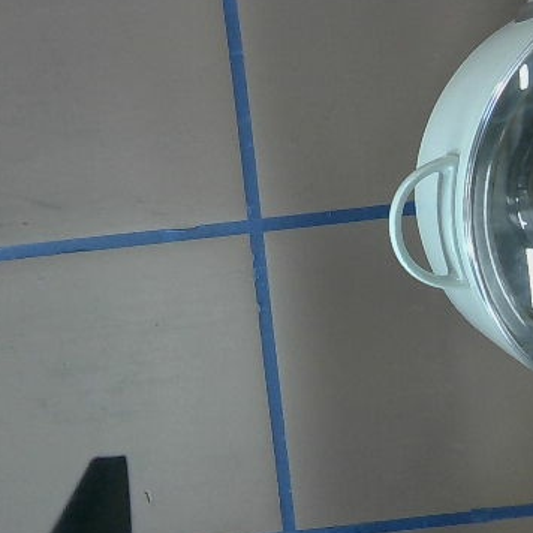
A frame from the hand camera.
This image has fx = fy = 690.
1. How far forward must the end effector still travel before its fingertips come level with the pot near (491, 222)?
approx. 21 cm
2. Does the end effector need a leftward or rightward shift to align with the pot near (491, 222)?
right
